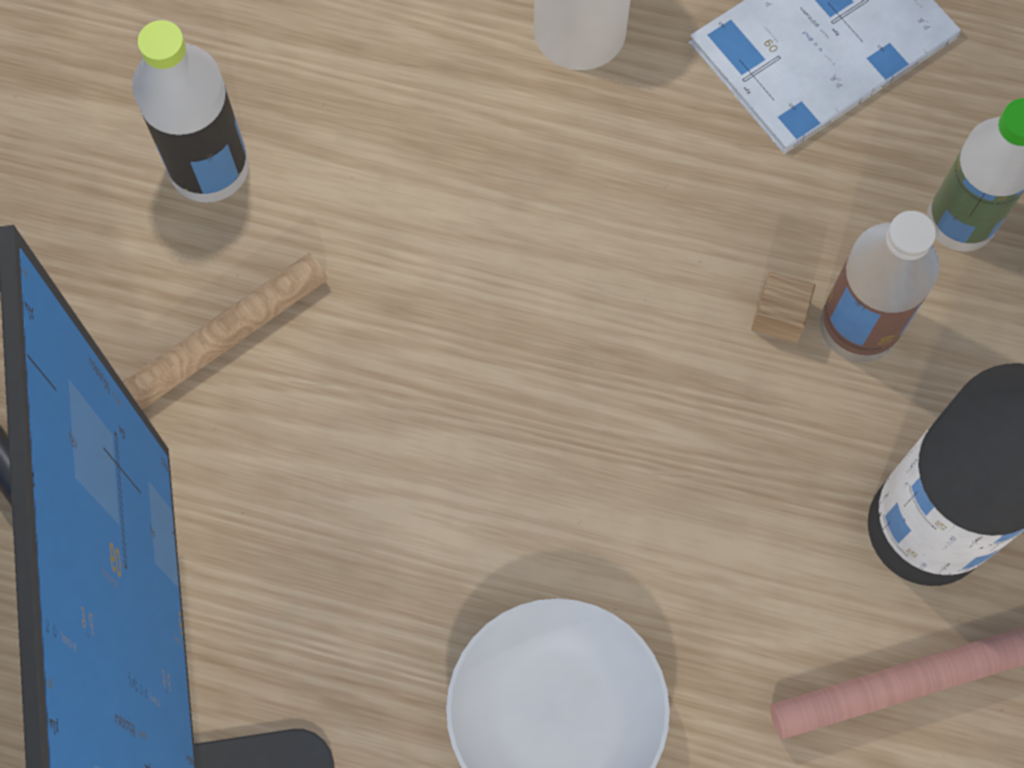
Prompt: What's the distance from my viewpoint to the book @ (817, 56)? (in cm) Tell me briefly.
Response: The camera depth at the book @ (817, 56) is 130 centimetres.

Prompt: How much is the distance from the spot at pixel (738, 58) to the bottle @ (880, 287)? (in cm) Answer in a sentence.
Response: The distance from the spot at pixel (738, 58) to the bottle @ (880, 287) is 28 centimetres.

Prompt: the depth at the bowl @ (557, 692)? (in cm) Tell me briefly.
Response: The depth of the bowl @ (557, 692) is 114 centimetres.

Prompt: From where this photo was taken, how far away is the spot at pixel (897, 570)? (in cm) Answer in a sentence.
Response: The distance between the camera and the spot at pixel (897, 570) comes out to 117 centimetres.

Prompt: Does the spot at pixel (738, 58) appear deeper in the image than the bottle @ (880, 287)?
Response: yes

Prompt: I want to know how far the spot at pixel (553, 541) is from the camera. (in cm) Answer in a sentence.
Response: The camera sees the spot at pixel (553, 541) at a depth of 118 centimetres.

Prompt: distance camera the spot at pixel (830, 70)
(in cm) Answer in a sentence.
Response: The distance between the camera and the spot at pixel (830, 70) comes out to 130 centimetres.

